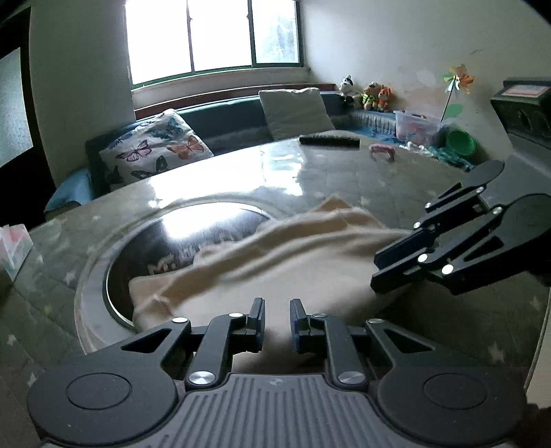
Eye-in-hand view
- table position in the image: (214, 179)
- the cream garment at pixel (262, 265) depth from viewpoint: 24.3 cm.
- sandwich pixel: No sandwich in this image.
